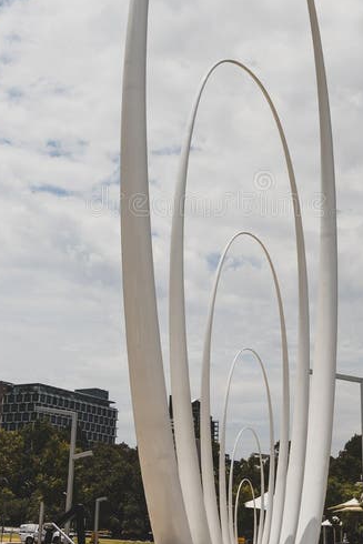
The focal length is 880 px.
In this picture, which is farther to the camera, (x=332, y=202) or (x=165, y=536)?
(x=332, y=202)

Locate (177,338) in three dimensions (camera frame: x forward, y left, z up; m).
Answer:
(25.13, 0.12, -1.85)

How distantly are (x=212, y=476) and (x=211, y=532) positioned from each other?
3.39 m

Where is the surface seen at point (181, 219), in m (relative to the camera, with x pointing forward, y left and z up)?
(26.73, 0.00, 1.60)

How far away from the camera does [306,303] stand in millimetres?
30650

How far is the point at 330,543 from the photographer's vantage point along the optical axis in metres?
64.3

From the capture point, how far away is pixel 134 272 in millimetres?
18919

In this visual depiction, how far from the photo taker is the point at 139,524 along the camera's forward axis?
262 feet

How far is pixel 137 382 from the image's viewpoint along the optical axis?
1908cm

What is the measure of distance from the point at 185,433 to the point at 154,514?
526 centimetres

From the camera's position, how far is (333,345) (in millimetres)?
26693

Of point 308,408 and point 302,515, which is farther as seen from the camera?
point 308,408

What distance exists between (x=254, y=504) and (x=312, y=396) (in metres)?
17.3

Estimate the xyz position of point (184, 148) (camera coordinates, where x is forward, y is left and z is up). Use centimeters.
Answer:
(2796, -11, 396)

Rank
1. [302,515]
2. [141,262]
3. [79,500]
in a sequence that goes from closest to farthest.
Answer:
[141,262] → [302,515] → [79,500]

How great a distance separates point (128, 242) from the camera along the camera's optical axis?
19023mm

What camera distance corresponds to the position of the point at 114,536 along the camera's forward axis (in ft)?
258

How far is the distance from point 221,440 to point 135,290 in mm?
26150

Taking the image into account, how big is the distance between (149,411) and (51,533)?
11.5 ft

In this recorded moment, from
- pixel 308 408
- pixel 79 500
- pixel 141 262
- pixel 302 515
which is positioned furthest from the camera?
pixel 79 500

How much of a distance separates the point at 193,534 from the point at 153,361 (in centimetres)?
632

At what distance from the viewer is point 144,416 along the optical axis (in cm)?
1927

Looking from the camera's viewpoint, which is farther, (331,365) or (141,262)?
(331,365)
